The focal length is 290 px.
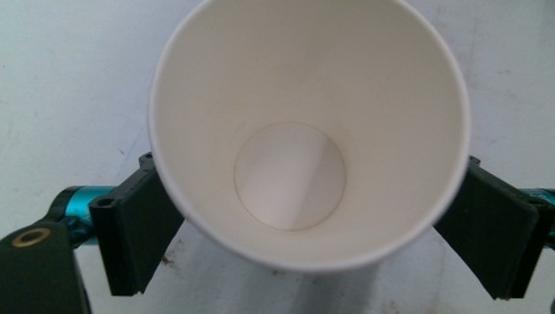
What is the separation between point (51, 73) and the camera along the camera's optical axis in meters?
0.152

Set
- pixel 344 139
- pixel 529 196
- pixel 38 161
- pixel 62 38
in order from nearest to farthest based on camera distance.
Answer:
1. pixel 529 196
2. pixel 344 139
3. pixel 38 161
4. pixel 62 38

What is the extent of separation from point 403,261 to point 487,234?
61 millimetres

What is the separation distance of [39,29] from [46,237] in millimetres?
159

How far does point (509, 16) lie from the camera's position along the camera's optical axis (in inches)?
6.68

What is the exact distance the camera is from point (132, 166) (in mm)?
138

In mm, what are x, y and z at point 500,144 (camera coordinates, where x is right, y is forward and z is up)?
(115, 146, 7)

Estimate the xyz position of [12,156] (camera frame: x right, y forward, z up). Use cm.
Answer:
(-13.0, 13.9, 0.0)

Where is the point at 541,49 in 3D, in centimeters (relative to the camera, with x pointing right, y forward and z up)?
(15.2, 16.3, 6.3)

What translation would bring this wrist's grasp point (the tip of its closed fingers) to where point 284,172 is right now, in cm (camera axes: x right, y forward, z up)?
(-0.6, 2.4, 0.0)

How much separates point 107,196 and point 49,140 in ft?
0.346

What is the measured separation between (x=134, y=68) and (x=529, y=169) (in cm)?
21.3

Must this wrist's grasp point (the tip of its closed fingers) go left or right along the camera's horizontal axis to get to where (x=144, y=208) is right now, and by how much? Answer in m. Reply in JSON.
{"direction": "left", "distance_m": 0.044}

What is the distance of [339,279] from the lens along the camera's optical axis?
125mm

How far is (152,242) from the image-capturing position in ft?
0.253

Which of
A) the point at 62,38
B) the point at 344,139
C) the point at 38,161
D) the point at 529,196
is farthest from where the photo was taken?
the point at 62,38

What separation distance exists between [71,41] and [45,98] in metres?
0.037

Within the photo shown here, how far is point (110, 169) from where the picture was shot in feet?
0.452

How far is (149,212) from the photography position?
77 mm

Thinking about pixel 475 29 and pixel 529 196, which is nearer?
pixel 529 196

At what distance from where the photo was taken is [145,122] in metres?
0.145

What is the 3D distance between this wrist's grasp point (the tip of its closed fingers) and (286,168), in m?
0.025

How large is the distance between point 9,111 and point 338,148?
0.169 metres

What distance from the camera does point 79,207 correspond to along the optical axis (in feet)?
0.237

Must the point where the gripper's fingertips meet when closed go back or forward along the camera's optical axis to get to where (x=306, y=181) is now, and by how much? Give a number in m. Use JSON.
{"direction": "forward", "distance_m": 0.022}

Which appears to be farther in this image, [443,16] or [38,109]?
[443,16]
